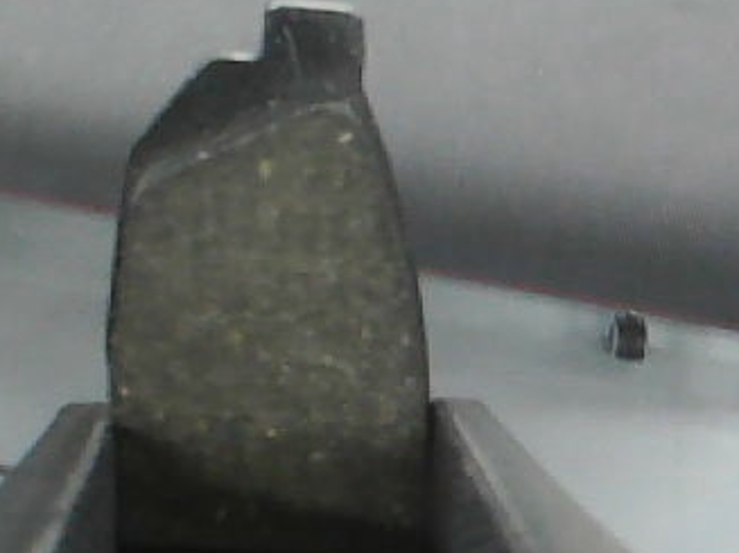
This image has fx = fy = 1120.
1. What depth would a depth sensor at the camera report for the surface at (292,420), in inches? Number only.
4.7
2. Find how much deeper the surface at (324,1) is than the surface at (159,174) in this image. (Unit: inches) Number only.
21.2
3. Please tell me the depth of the surface at (570,414) as seen from the camera. (Unit: inches) Number only.
58.3
4. Please tell me the depth of the surface at (222,229) as seen from the camera. (Unit: inches) Number only.
4.6
5. I need the actual distance from the surface at (317,224) to the surface at (570,414), not the on-screen one. (Unit: inches) Number only.
55.0
6. how far is it the surface at (324,1) to the surface at (292,420)
(Unit: inches) Number only.
22.2
7. Give me the range from the camera to the surface at (317,224). (Unit: inches) Number only.
4.7
8. Could you estimate how far the surface at (161,287) is from the camera, in inches? Number only.
4.6
